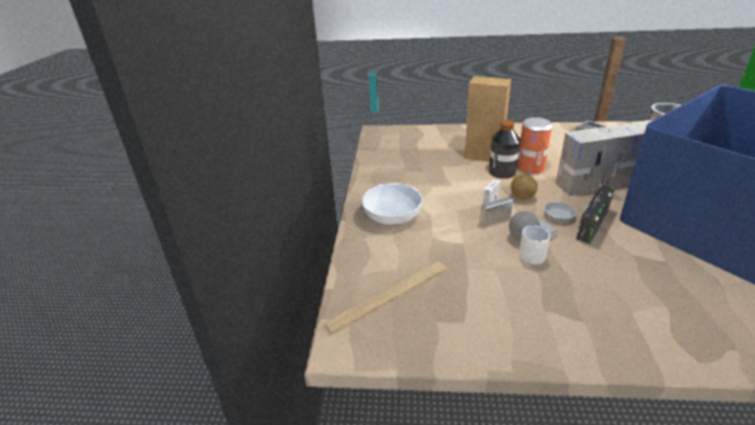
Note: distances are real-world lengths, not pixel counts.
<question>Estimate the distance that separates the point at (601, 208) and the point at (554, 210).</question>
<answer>approximately 4 in</answer>
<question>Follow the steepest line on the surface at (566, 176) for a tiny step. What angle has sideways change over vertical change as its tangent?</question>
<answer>approximately 1 deg</answer>
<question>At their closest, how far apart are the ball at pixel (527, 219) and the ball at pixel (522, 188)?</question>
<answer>approximately 3 in</answer>
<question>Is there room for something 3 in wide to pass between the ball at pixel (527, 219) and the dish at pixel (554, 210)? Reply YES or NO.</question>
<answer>NO</answer>
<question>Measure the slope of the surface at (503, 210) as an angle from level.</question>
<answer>approximately 89 deg</answer>
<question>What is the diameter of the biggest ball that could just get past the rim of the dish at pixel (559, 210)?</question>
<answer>approximately 2 in</answer>
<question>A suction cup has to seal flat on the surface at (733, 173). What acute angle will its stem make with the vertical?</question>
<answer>approximately 90 deg</answer>
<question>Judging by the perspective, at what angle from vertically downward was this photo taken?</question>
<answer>approximately 55 deg</answer>
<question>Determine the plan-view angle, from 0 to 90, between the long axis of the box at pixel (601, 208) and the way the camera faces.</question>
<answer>approximately 39 deg</answer>
